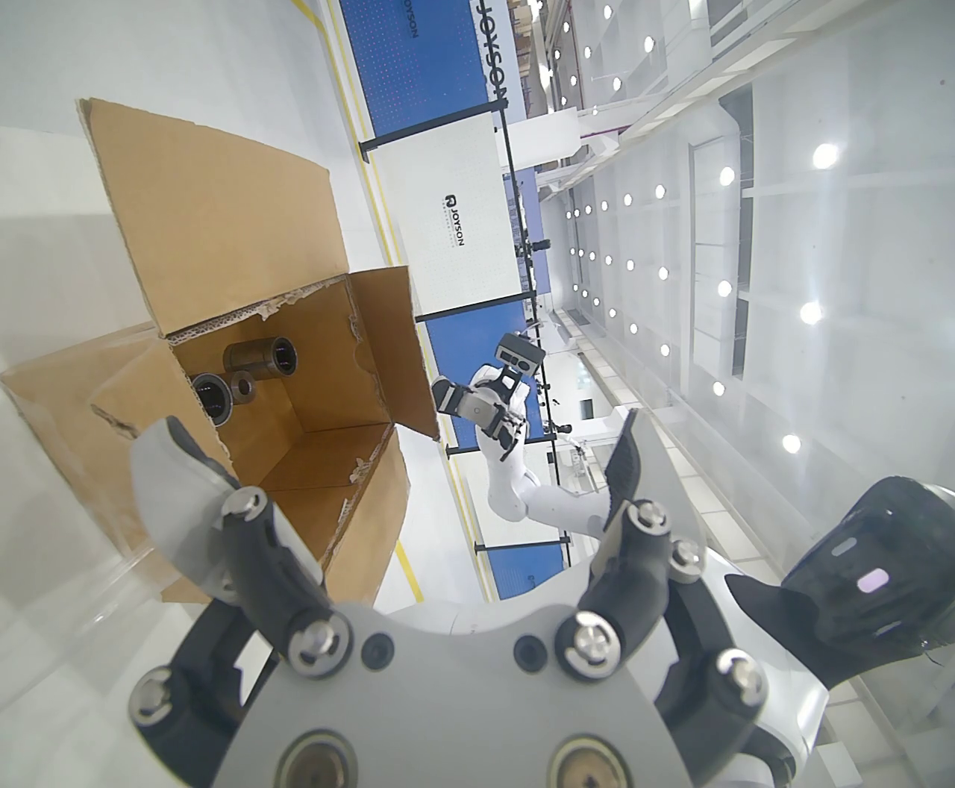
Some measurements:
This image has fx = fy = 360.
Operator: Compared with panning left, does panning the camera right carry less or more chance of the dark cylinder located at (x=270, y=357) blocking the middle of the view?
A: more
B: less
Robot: B
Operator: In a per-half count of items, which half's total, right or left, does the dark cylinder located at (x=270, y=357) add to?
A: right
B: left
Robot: B
